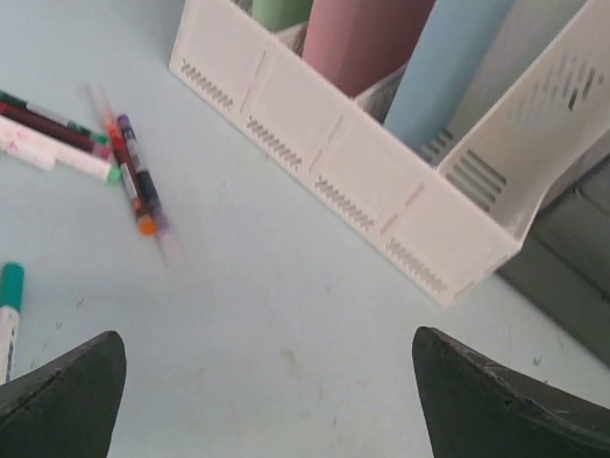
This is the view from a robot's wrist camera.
the white marker at pixel (28, 152) separation from fingertips:
271 mm
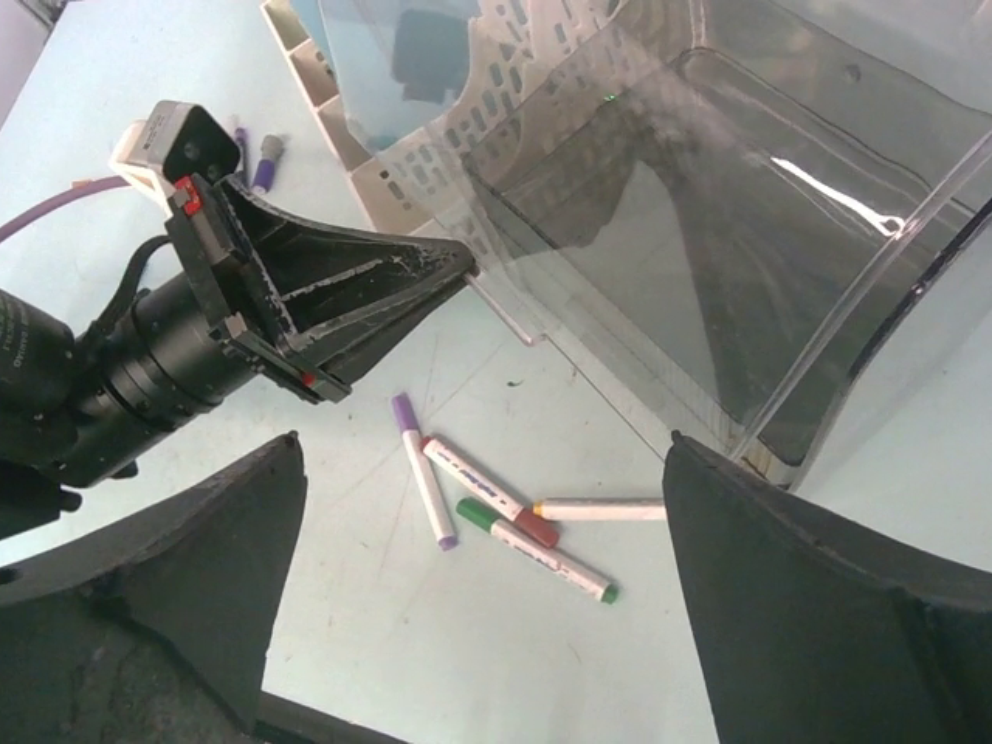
the purple marker at pixel (405, 417) separation from fingertips:
364 mm
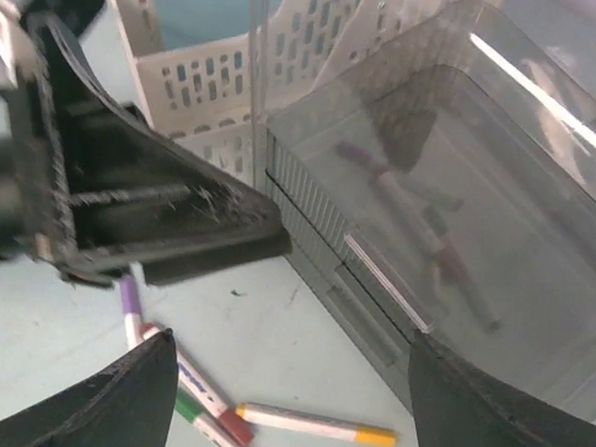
the yellow-capped marker at pixel (259, 414) separation from fingertips:
267 mm
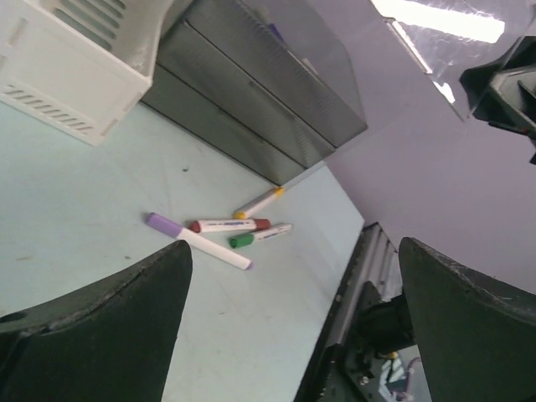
the white marker at pixel (158, 222) separation from fingertips:
212 mm
